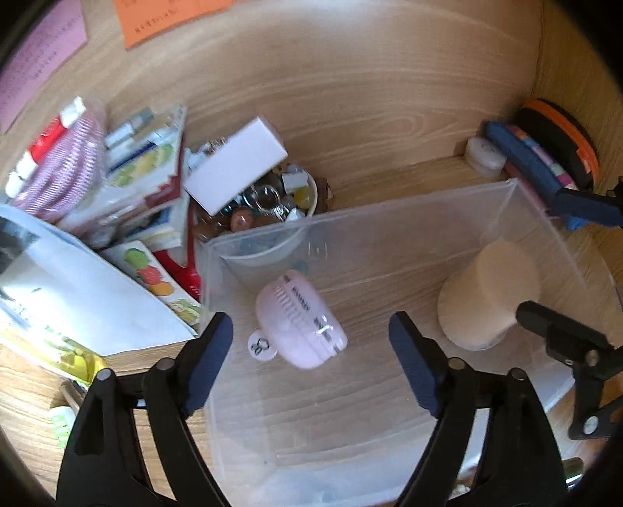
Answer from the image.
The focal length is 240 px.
### What distance is the point at (370, 97) from the camera at?
22.2 centimetres

### Give the 3D distance separating the point at (370, 97) and the point at (292, 73).
9.6 centimetres

### Check which of the point at (292, 73) and the point at (177, 93) is farther from the camera.
the point at (292, 73)

### From where this photo was taken, how far away is the point at (206, 192)?
15.0 centimetres

### What distance is the point at (222, 227) from the camera at?
16.5 centimetres

### What depth does the camera see the point at (222, 153) at?
14.4 centimetres

